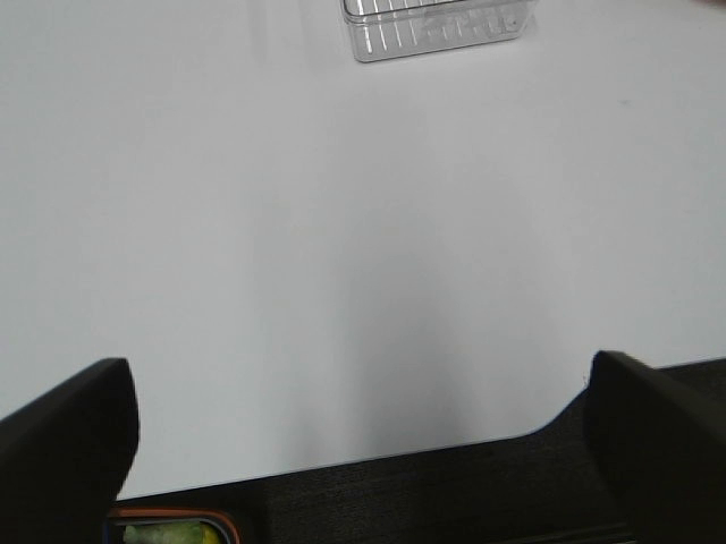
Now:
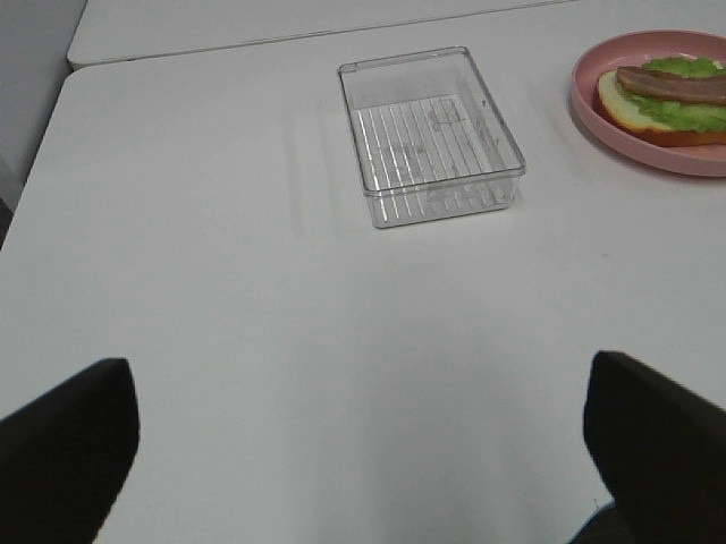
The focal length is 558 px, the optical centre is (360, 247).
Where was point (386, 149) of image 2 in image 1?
out of view
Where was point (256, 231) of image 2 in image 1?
[212, 63]
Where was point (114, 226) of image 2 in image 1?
[32, 50]
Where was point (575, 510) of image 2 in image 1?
[563, 389]
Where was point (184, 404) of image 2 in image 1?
[143, 275]
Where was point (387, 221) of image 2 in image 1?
[372, 53]
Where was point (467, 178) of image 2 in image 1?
[473, 1]
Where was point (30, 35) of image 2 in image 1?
out of view
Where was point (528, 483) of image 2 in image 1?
[516, 361]
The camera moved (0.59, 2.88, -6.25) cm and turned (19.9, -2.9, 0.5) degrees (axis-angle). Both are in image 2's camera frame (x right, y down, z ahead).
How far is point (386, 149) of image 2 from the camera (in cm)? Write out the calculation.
Same point in image 1: out of view, so can't triangulate
Depth ≈ 55.3 cm
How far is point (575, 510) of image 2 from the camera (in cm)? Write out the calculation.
Same point in image 1: (563, 389)
Lens distortion: small
Corrected for the turn = (563, 389) rotated by (-19.9, 2.9, -0.5) degrees = (637, 630)
Disparity in y = 630 - 510 = 120 px
Pixels from centre = 630 - 247 = 383 px
Depth = (focal length · move down - pixels from centre · move ahead) / disparity = (558 · 2.88 - 383 · (-6.25)) / 120 = (1607.04 - (-2393.75)) / 120 = 4000.79 / 120 = 33.3 cm
